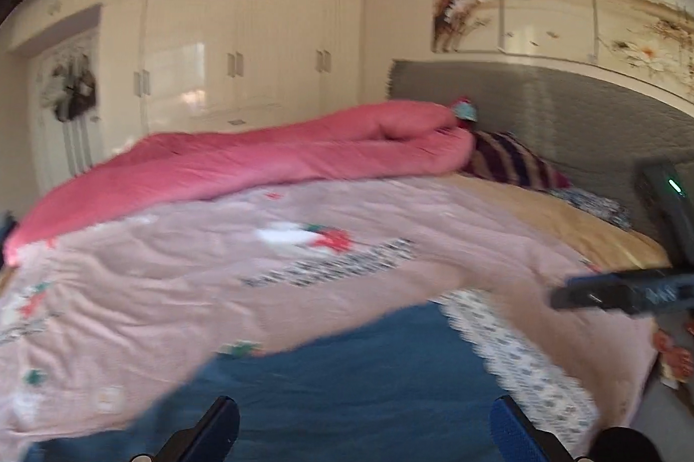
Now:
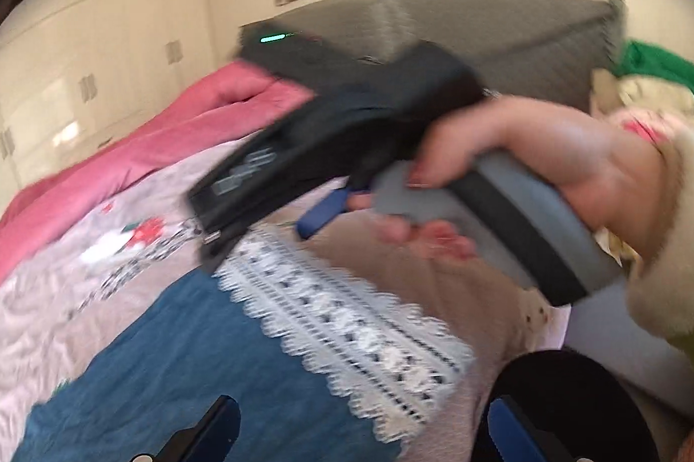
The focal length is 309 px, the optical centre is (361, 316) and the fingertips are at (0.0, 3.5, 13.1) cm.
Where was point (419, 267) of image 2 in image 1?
[568, 351]
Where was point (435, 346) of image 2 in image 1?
[584, 405]
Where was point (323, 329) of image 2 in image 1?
[524, 378]
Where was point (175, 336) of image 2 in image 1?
[414, 351]
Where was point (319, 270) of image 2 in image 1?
[522, 339]
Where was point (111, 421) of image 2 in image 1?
[346, 398]
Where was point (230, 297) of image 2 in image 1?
[459, 336]
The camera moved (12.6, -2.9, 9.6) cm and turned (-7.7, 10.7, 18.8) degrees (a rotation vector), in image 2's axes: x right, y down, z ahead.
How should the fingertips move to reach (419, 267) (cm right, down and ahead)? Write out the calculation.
In image 1: (568, 351)
Lens distortion: too large to triangulate
Depth ≈ 23.2 cm
Right of the camera = (x − centre x) × depth / focal length = (419 − 361) × 23.2 / 309 = 4.4 cm
Down from the camera = (y − centre y) × depth / focal length = (267 − 316) × 23.2 / 309 = -3.7 cm
Offset = (right, down, depth) − fingertips = (4.4, -3.7, 23.2) − (0.0, 3.5, 13.1) = (4.4, -7.2, 10.1) cm
Between the fingers? no
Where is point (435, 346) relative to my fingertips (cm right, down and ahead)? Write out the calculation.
In image 1: (584, 405)
Lens distortion: too large to triangulate
Depth ≈ 15.7 cm
Right of the camera ≈ 3.9 cm
Down from the camera ≈ 1.6 cm
Offset = (right, down, depth) − fingertips = (3.9, 1.6, 15.7) − (0.0, 3.5, 13.1) = (3.9, -1.9, 2.6) cm
Between the fingers? no
